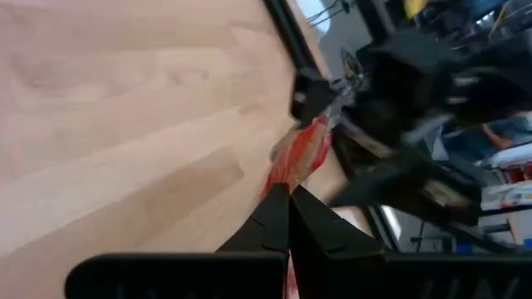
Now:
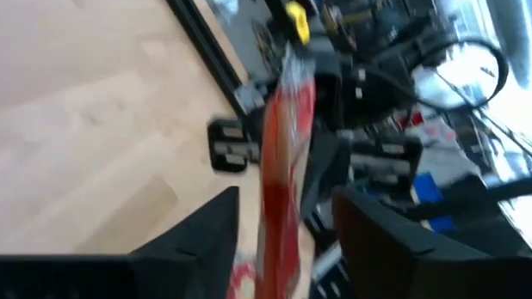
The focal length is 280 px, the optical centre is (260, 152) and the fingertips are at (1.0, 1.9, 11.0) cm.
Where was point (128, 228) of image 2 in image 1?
[189, 187]
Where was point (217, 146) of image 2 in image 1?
[297, 96]
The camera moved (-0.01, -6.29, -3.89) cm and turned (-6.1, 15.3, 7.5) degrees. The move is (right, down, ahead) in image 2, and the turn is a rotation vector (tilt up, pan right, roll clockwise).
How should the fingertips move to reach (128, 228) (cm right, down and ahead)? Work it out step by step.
Match in image 1: (189, 187)
Lens distortion: small
With the camera's turn undone = (189, 187) rotated by (6.1, -15.3, -7.5) degrees = (107, 174)
Parallax in y = 174 - 228 = -54 px
Pixels from centre = 174 - 152 = 22 px
Depth = (focal length * move down - pixels from centre * move ahead) / parallax = (280 * (-6.29) - 22 * (-3.89)) / (-54) = (-1761.2 - (-85.58)) / (-54) = -1675.62 / (-54) = 31.0 cm
Right of the camera ≈ -14.7 cm
Down from the camera ≈ 8.5 cm
From the fingertips = (right, down, depth) - fingertips = (-14.7, 8.5, 31.0) - (1.0, 1.9, 11.0) = (-15.7, 6.6, 20.0) cm
Between the fingers? no
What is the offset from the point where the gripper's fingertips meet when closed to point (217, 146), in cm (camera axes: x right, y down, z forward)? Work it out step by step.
Match in image 1: (297, 96)
Lens distortion: small
With the camera's turn undone = (297, 96) rotated by (6.1, -15.3, -7.5) degrees = (212, 64)
Parallax in y = 64 - 146 = -82 px
Pixels from centre = 64 - 152 = -88 px
Depth = (focal length * move down - pixels from centre * move ahead) / parallax = (280 * (-6.29) - (-88) * (-3.89)) / (-82) = (-1761.2 - 342.32) / (-82) = -2103.52 / (-82) = 25.7 cm
Right of the camera = (x - centre x) * depth / focal length = (217 - 260) * 25.7 / 280 = -3.9 cm
Down from the camera = (y - centre y) * depth / focal length = (146 - 152) * 25.7 / 280 = -0.6 cm
From the fingertips = (right, down, depth) - fingertips = (-3.9, -0.6, 25.7) - (1.0, 1.9, 11.0) = (-4.9, -2.5, 14.7) cm
Between the fingers? no
